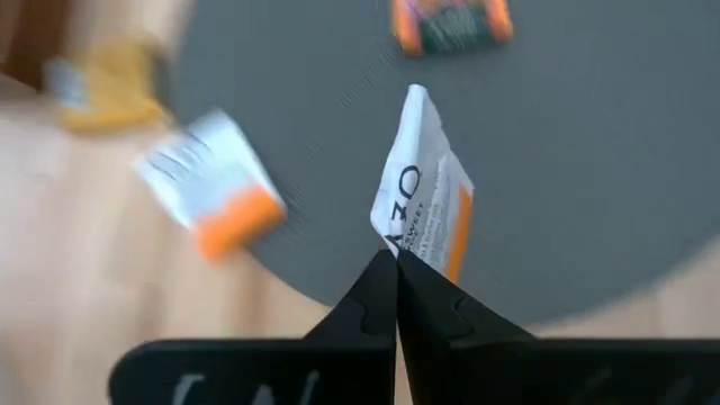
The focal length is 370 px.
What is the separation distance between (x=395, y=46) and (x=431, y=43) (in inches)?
0.89

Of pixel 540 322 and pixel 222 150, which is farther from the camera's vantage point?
pixel 222 150

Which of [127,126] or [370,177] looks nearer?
[370,177]

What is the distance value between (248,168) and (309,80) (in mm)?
69

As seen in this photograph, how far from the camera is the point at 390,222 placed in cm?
10.6

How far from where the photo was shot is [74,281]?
0.780 feet

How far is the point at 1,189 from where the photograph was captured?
0.852 ft

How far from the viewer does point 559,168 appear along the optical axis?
0.20 meters

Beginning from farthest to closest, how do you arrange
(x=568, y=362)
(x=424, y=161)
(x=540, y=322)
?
(x=540, y=322), (x=424, y=161), (x=568, y=362)

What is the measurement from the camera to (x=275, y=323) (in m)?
0.21

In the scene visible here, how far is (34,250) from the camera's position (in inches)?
9.71

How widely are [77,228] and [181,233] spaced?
0.08m

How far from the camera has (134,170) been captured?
246mm

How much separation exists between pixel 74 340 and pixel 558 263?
0.30 metres

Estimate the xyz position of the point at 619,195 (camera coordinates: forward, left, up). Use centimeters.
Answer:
(19.7, -14.0, 0.6)

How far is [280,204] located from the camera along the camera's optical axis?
0.732 ft

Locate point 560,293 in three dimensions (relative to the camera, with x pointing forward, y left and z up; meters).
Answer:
(0.192, -0.105, -0.046)

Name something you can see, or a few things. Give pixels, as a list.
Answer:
- orange band (459, 234)
